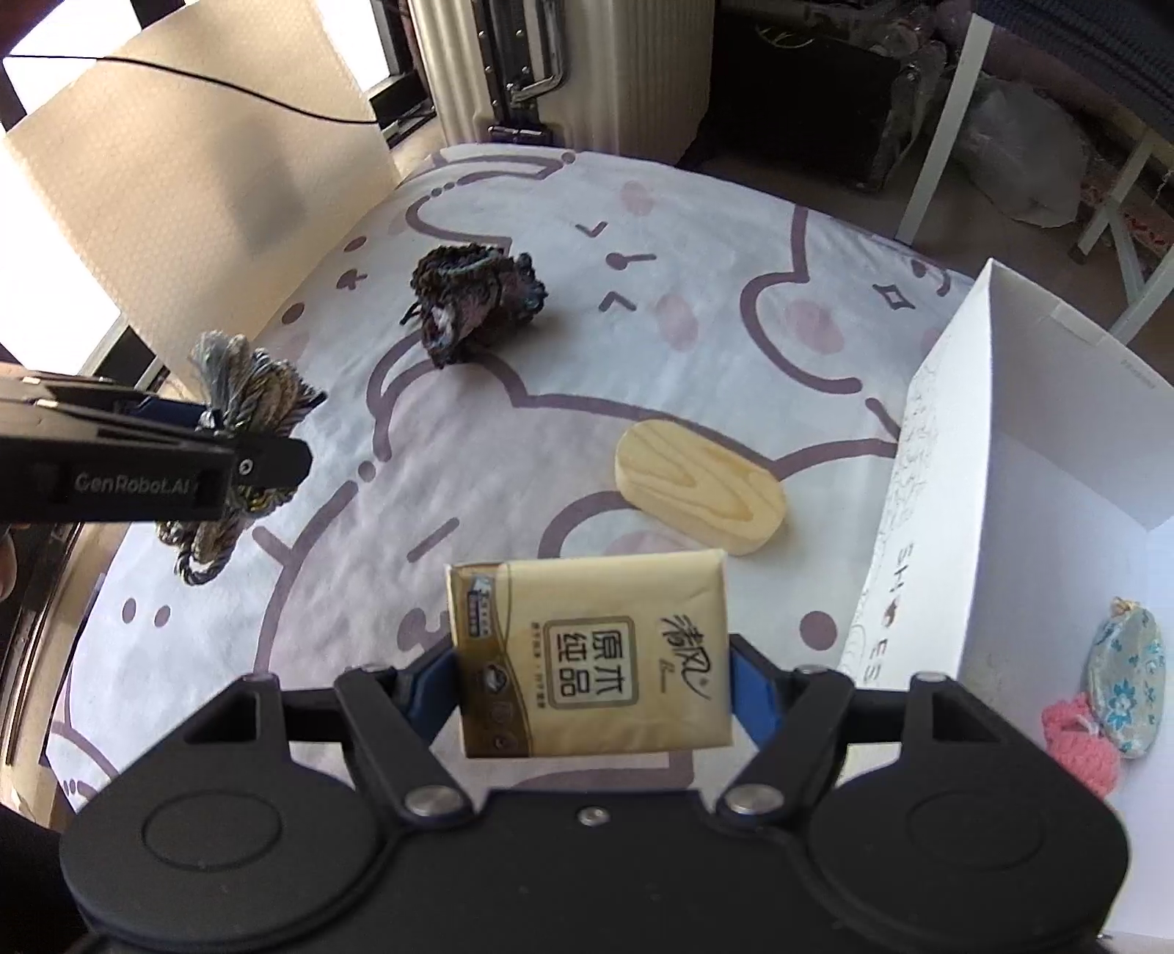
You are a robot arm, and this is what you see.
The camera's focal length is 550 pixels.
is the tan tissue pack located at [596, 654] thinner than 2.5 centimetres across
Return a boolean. False
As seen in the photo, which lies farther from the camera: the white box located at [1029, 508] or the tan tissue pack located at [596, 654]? white box
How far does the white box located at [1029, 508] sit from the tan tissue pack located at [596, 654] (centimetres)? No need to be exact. 32
